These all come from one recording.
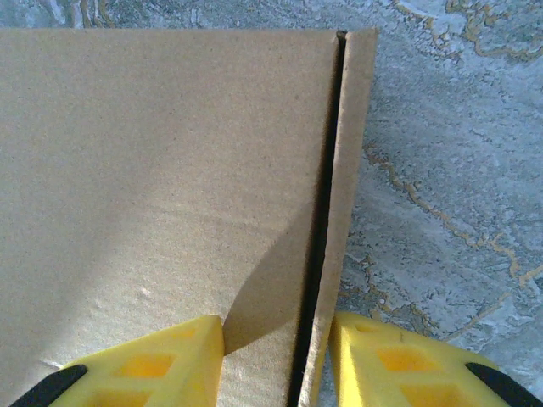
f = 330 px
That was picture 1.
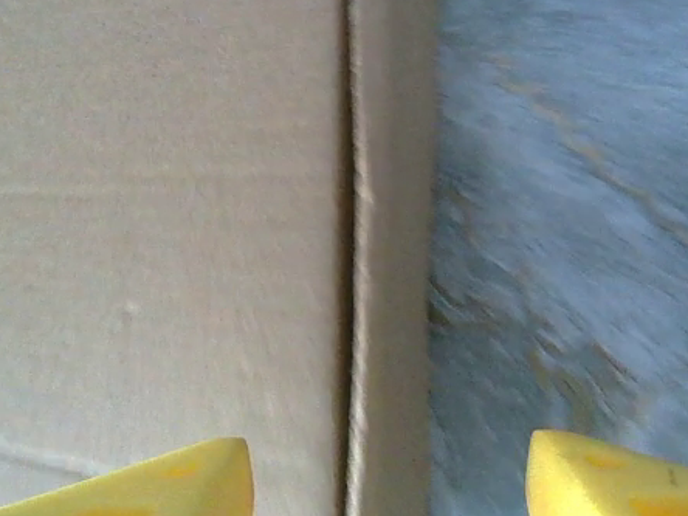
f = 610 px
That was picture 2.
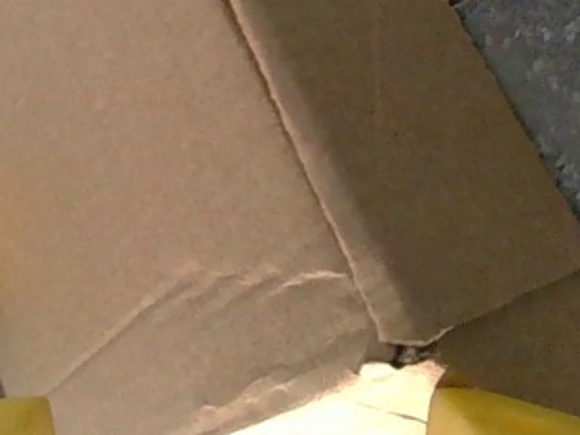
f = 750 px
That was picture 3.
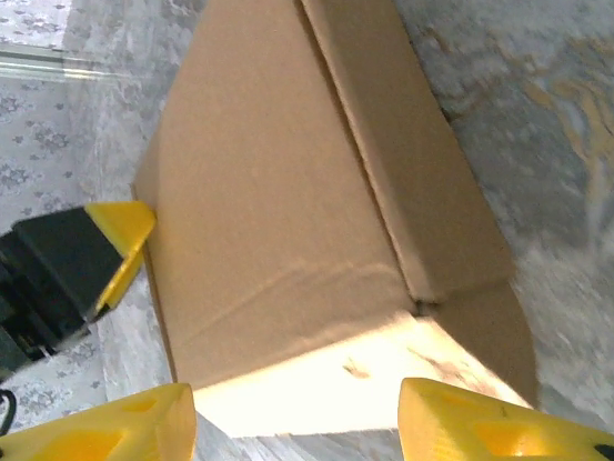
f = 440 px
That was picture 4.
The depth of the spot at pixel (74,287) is 21.4 centimetres.
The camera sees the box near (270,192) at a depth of 14.5 centimetres.
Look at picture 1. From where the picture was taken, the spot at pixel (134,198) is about 12.3 centimetres away.
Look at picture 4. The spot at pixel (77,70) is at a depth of 60.1 centimetres.
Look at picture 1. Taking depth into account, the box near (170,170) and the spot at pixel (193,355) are 6.9 centimetres apart.
